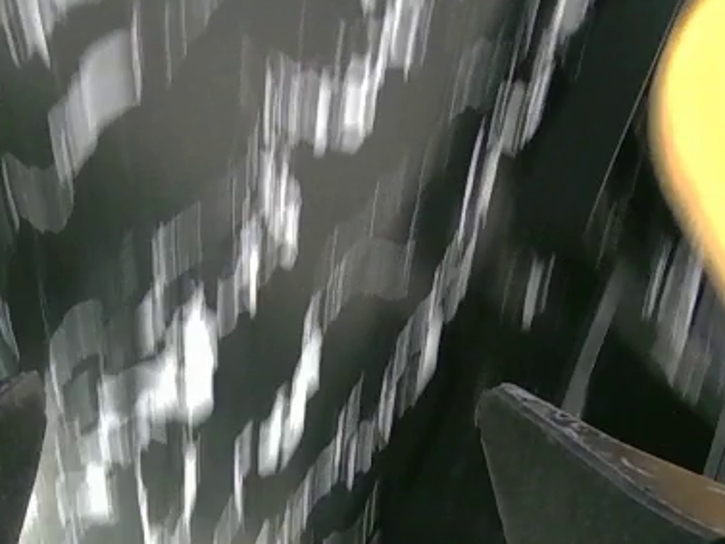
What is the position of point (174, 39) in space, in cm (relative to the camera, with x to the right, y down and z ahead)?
(-7.9, -9.7, 30.9)

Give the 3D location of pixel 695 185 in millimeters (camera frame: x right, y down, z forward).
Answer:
(177, -46, 425)

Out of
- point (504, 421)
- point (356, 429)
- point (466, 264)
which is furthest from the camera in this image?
point (466, 264)

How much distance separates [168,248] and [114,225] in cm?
2.4

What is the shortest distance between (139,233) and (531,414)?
20.7cm

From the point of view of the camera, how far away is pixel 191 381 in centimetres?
30.4

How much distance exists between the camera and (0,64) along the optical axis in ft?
0.872

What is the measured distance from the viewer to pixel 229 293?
12.50 inches

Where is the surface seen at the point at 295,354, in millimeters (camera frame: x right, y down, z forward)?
(-31, 37, 335)

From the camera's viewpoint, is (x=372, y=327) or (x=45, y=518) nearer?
(x=45, y=518)

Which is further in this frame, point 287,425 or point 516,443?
point 287,425

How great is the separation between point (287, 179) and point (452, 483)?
157 mm

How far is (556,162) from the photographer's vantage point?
390 mm

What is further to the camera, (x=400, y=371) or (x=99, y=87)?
(x=400, y=371)

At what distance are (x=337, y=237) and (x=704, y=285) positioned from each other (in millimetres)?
261

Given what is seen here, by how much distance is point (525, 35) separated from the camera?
443 millimetres

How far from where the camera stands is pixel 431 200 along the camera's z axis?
391mm

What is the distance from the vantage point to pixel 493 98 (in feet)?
1.389

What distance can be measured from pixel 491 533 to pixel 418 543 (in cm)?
4.6

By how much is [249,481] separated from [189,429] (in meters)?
0.037

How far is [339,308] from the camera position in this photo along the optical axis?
35.2 centimetres

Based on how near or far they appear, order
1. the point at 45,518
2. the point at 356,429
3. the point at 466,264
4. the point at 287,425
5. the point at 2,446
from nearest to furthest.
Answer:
the point at 2,446
the point at 45,518
the point at 287,425
the point at 356,429
the point at 466,264

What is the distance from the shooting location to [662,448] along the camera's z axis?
1.369 ft
